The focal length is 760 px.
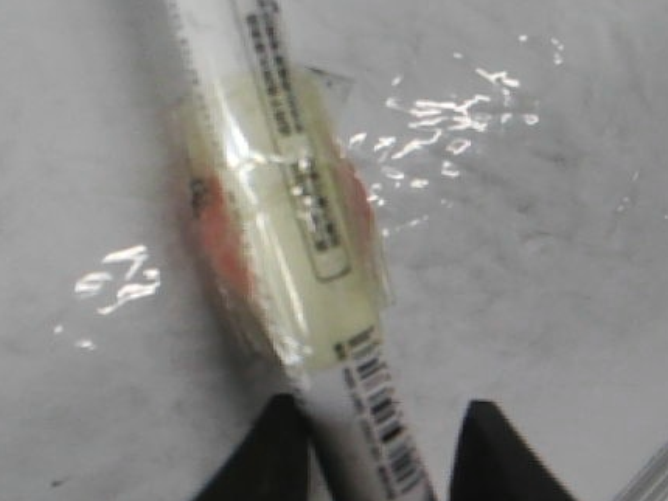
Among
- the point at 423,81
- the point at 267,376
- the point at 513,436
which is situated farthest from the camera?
the point at 423,81

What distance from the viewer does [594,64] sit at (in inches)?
7.03

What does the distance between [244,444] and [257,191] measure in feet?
0.110

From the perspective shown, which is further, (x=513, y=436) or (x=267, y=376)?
(x=267, y=376)

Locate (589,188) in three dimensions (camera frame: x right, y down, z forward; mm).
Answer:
(62, -15, 181)

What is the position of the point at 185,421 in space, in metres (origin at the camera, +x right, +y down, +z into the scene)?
(-0.023, 0.026, 0.119)

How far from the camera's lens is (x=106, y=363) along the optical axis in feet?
0.370

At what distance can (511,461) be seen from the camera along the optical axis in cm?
9.3

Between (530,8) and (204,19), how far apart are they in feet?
0.286

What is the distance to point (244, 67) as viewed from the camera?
0.348ft

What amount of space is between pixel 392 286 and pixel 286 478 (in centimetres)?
5.6

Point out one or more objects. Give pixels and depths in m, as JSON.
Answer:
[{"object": "marker", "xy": [288, 177], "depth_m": 0.106}]

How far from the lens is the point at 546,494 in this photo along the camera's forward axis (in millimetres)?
87

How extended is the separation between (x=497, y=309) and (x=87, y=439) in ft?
0.279

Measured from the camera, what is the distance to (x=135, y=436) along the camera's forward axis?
0.378ft

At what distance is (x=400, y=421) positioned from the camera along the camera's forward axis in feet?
0.365

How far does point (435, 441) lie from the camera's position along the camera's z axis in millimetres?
146

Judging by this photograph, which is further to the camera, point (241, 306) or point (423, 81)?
point (423, 81)
